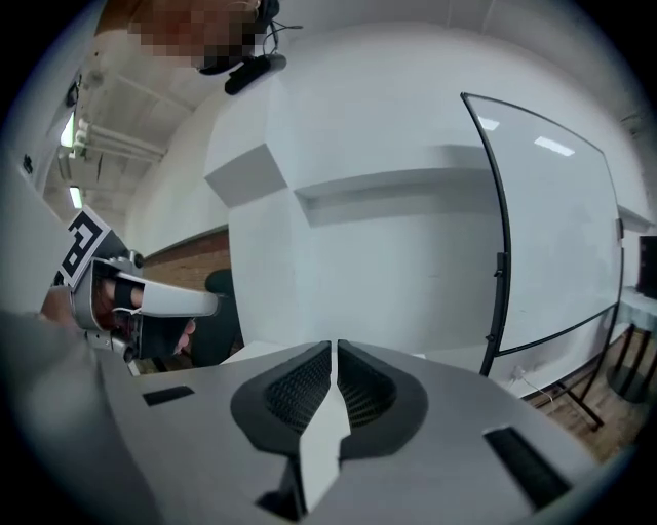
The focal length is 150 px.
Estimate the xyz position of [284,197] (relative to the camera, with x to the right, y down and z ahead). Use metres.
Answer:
(-0.202, -0.288, 0.647)

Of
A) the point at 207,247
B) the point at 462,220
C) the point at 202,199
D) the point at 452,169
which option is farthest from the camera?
the point at 207,247

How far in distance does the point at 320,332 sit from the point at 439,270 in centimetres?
71.2

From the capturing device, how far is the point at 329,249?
798 mm

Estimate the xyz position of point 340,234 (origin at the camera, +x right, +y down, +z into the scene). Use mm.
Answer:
(51, -141, 777)

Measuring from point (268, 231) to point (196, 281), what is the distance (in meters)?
1.167

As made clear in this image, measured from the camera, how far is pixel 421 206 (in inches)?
26.02

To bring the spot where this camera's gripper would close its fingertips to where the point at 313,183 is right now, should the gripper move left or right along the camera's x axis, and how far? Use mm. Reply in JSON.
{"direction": "left", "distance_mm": 67}

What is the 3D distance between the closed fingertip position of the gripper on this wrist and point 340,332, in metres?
0.785

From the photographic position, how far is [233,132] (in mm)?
535

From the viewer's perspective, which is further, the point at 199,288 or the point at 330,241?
the point at 199,288

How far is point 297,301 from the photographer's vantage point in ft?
2.177

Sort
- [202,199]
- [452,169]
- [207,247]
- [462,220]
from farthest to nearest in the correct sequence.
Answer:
[207,247], [202,199], [462,220], [452,169]

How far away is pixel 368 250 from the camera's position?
2.445 ft

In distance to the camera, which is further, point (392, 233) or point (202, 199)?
point (202, 199)

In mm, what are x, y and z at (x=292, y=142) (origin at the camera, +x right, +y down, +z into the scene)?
(-191, -603, 654)

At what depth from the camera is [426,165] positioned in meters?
0.523

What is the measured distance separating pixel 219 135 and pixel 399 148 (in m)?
0.886

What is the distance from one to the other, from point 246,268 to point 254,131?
638 mm

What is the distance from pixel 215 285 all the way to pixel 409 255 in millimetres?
1285

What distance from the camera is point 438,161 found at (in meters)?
0.509

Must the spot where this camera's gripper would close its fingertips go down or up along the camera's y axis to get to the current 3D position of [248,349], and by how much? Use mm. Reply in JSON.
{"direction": "down", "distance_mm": 373}

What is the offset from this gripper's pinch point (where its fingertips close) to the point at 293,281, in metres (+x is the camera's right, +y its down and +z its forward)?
(-0.154, 0.032, 0.555)

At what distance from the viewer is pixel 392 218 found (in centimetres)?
70.3

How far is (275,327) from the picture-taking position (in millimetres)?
717

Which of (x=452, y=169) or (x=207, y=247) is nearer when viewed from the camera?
(x=452, y=169)

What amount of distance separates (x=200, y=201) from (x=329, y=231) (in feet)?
3.385
